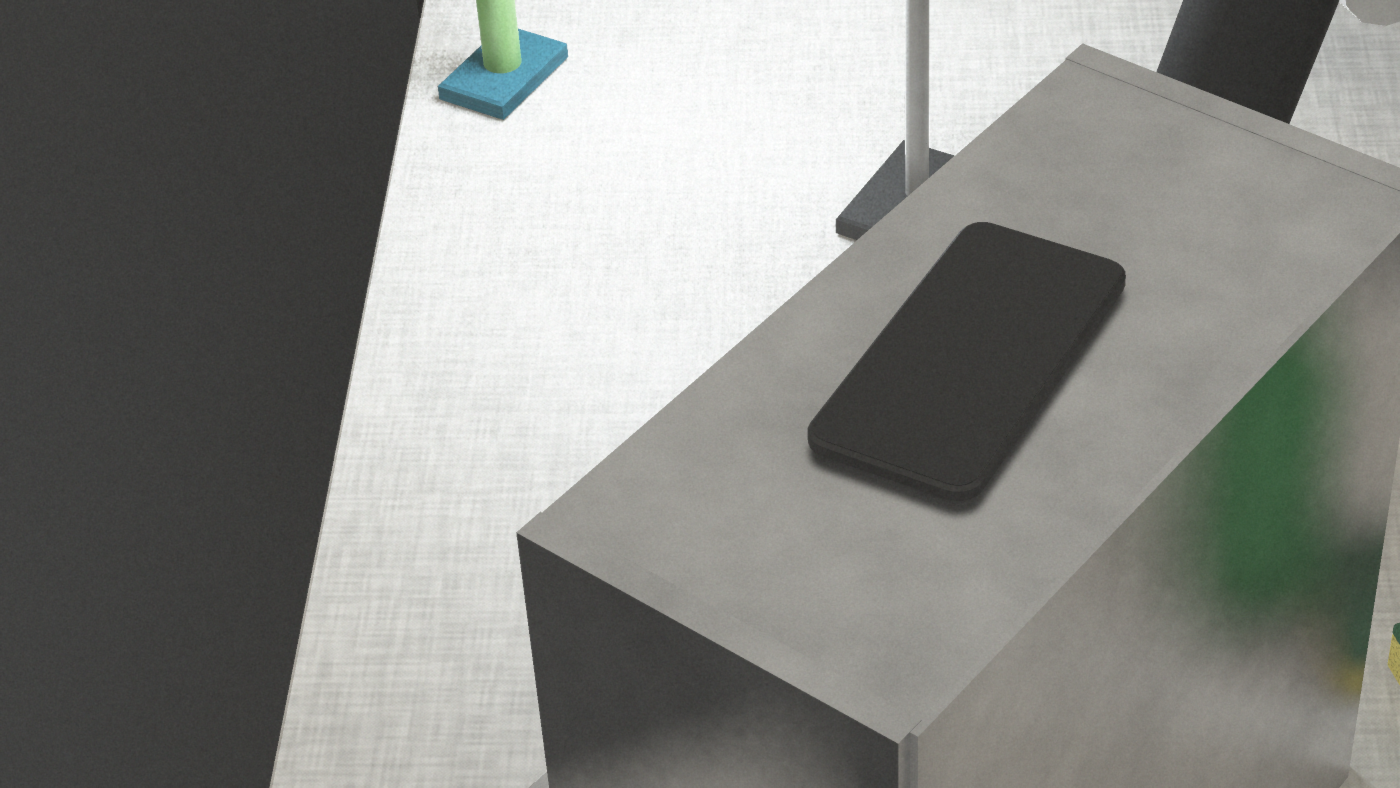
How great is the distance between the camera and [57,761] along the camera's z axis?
2415 millimetres

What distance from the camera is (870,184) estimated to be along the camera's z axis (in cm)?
186.3

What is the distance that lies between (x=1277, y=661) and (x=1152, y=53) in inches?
29.26

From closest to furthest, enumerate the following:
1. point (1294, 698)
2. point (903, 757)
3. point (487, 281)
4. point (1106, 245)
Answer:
point (903, 757)
point (1106, 245)
point (1294, 698)
point (487, 281)

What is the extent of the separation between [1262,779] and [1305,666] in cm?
6.0

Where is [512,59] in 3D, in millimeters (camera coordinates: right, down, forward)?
(-127, -227, 1970)

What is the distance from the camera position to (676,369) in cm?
176.2

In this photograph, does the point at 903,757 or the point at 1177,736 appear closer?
the point at 903,757

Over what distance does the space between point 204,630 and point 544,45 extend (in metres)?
0.759

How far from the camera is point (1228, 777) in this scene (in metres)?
1.339

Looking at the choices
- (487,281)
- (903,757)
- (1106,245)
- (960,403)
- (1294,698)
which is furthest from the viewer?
(487,281)

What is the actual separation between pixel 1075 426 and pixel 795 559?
13.2 cm

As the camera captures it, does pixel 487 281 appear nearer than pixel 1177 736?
No

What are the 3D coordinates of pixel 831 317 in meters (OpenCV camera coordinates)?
(0.055, -0.032, 1.205)

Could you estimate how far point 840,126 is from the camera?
1936mm

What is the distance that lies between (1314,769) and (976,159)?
38.2cm

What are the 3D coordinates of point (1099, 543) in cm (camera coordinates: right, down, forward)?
(15.1, 5.7, 109.9)

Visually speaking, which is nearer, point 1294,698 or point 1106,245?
point 1106,245

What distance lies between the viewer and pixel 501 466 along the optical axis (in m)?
1.706

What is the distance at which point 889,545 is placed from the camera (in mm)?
1104

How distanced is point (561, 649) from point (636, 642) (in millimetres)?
51

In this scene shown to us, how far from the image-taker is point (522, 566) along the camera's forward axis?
1.130 meters

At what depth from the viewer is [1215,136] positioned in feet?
4.210
